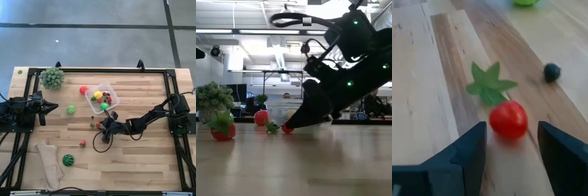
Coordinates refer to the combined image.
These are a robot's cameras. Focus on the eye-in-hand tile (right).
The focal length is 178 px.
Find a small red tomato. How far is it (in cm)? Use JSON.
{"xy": [508, 119], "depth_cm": 10.5}
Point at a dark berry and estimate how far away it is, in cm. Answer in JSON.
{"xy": [552, 72], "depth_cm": 14.3}
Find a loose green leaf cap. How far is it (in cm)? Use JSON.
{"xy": [491, 85], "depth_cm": 14.4}
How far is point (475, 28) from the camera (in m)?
0.20
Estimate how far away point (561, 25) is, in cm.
19.6
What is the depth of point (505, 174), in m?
0.10
